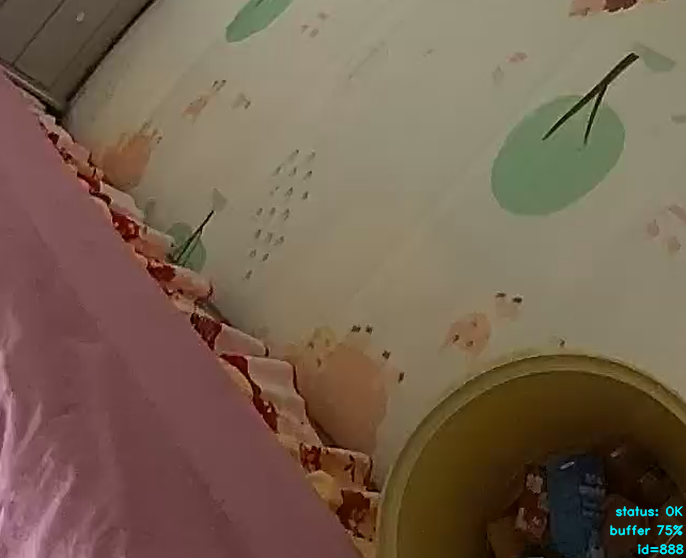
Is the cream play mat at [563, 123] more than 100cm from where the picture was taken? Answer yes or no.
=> no
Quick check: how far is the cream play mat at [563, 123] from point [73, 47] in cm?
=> Somewhere around 123.3cm.
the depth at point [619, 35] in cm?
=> About 87.6cm from the camera.
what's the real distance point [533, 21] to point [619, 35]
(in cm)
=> About 14.2cm, straight-line.
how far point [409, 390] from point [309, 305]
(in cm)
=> Roughly 21.1cm in a straight line.
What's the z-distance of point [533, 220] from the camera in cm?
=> Point [533, 220] sits about 83.4cm away.
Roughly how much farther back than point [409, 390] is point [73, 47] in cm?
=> By about 67.9cm.
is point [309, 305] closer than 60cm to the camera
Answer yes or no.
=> no
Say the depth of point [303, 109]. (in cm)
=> Somewhere near 111.5cm.
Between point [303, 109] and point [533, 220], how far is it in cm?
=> I'd say 47.4cm.
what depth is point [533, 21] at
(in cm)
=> Point [533, 21] sits about 96.0cm away.
